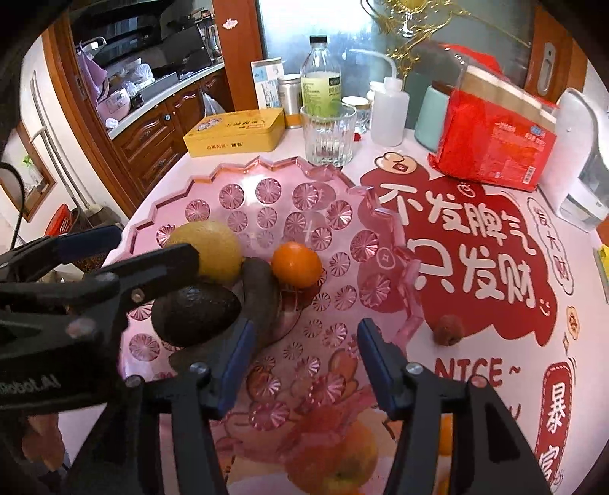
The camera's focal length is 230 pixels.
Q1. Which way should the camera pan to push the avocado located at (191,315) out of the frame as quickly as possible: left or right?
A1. right

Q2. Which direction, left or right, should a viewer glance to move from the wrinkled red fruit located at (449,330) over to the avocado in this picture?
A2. left

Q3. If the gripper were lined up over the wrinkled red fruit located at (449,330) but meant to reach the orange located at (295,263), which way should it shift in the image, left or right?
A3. left

